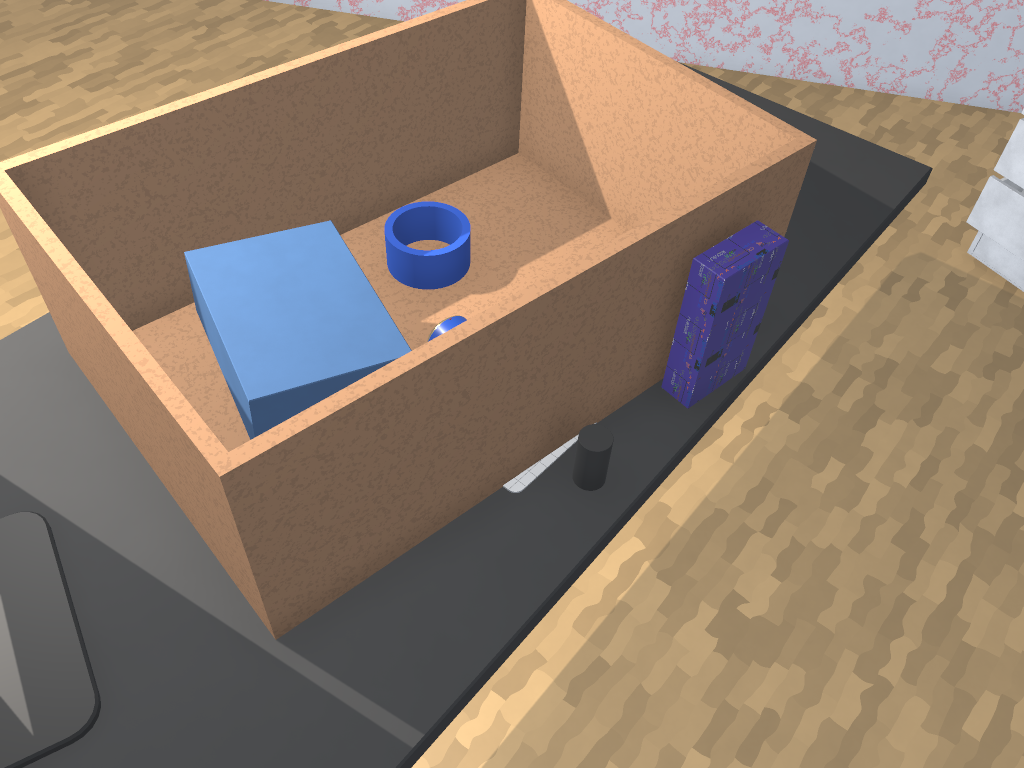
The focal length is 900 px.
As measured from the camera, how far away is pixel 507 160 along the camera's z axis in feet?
3.787

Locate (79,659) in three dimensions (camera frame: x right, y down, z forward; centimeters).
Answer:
(-32.9, 21.0, 68.7)

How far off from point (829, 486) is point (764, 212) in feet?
4.009

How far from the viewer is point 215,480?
0.569m

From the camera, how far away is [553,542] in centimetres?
78.4

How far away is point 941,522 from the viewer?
6.126 feet

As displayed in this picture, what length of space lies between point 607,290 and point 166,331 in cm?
47.7

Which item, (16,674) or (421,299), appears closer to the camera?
(16,674)

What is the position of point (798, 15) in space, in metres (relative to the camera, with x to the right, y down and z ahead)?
(0.914, -1.176, 2.881)

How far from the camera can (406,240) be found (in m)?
1.030

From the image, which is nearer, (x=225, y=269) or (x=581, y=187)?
(x=225, y=269)

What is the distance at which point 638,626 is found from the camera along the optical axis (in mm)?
1685

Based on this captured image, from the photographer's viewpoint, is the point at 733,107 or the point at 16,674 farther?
the point at 733,107

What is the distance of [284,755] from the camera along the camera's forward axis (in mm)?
656

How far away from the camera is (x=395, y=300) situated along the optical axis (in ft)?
3.196

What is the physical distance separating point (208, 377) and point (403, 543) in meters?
0.283

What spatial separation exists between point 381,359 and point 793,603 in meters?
1.257
